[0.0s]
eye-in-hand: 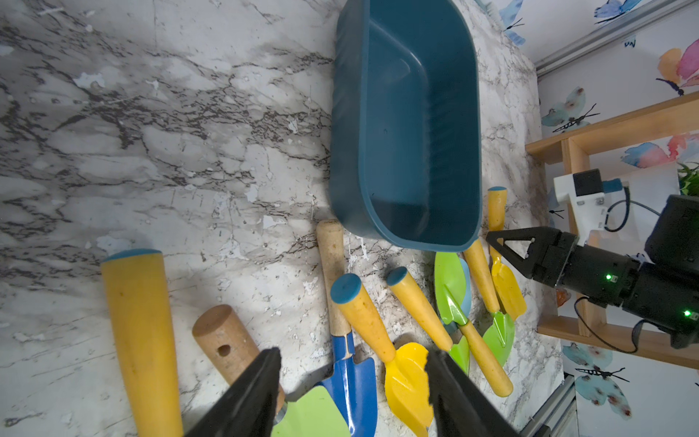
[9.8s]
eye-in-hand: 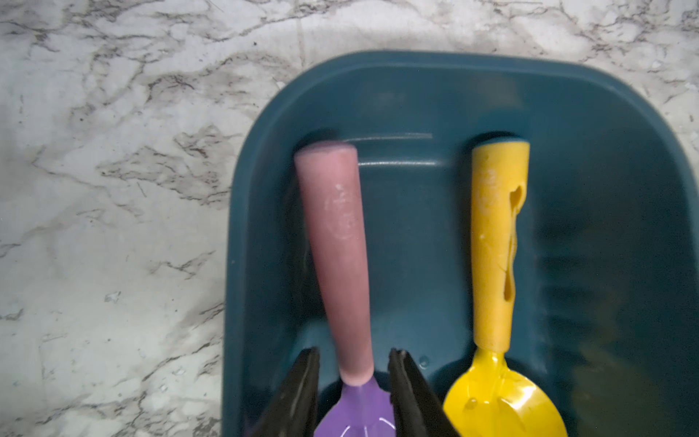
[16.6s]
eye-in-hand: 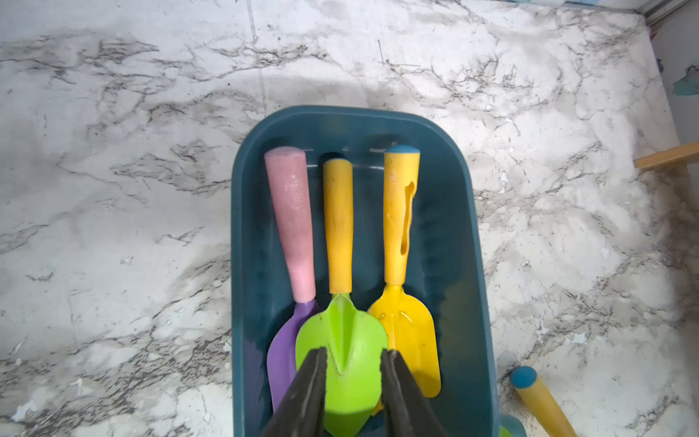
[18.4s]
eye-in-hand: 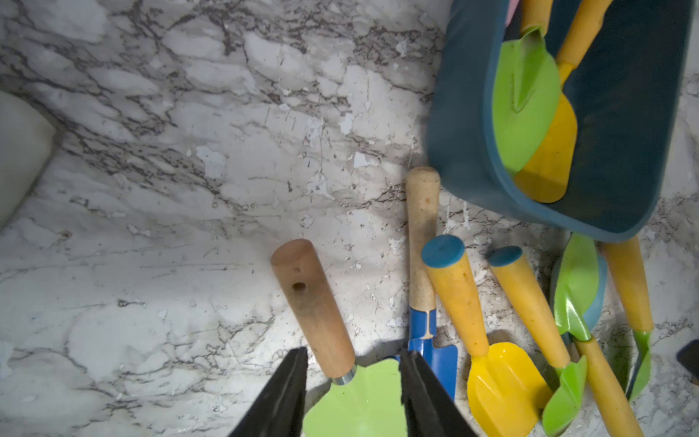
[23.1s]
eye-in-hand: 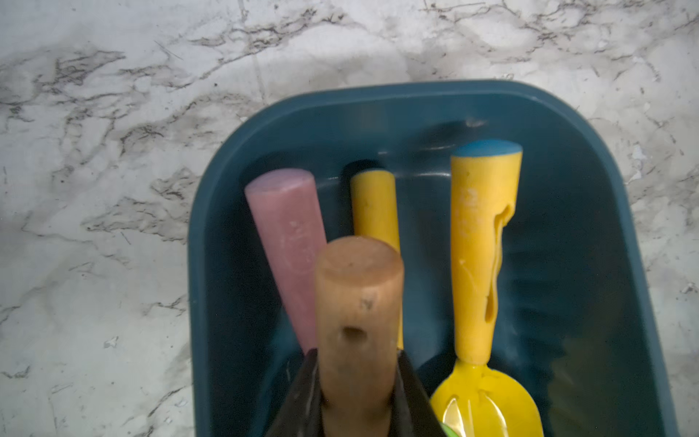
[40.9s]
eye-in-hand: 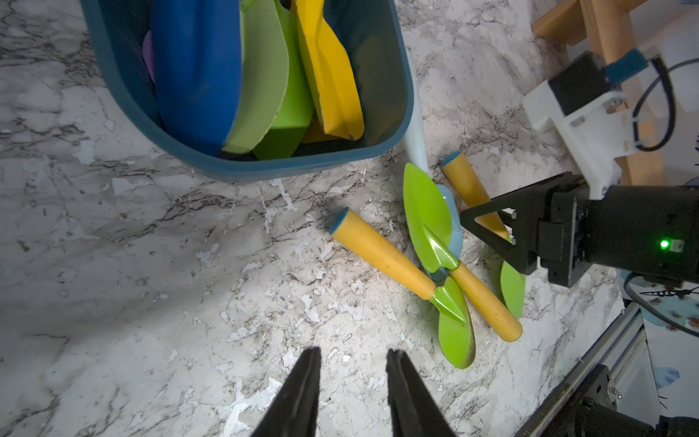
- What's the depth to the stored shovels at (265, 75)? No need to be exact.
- About 14 cm.
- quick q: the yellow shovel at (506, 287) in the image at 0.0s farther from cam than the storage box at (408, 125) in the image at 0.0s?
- Yep.
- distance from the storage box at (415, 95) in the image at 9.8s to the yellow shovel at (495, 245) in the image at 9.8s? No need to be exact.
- About 8 cm.
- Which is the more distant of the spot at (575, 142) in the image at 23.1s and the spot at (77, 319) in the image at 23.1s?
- The spot at (77, 319) in the image at 23.1s.
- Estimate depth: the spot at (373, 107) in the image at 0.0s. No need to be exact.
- About 26 cm.
